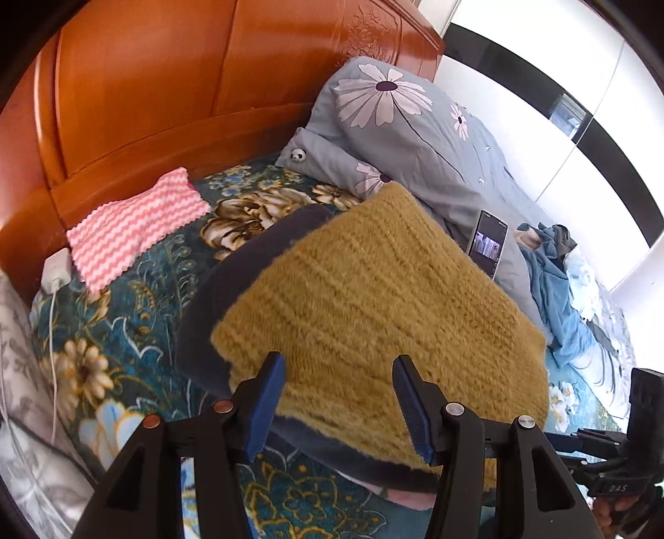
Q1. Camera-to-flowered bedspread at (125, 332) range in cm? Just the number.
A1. 20.0

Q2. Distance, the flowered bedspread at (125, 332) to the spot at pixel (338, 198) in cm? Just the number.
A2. 41.5

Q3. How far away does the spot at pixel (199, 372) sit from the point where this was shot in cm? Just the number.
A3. 13.1

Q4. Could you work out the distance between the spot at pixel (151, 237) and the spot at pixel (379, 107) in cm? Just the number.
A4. 47.4

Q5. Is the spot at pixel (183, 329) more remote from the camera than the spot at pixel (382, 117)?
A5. No

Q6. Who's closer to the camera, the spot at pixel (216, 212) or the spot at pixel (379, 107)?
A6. spot at pixel (216, 212)

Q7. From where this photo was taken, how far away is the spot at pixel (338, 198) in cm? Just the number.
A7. 46.6

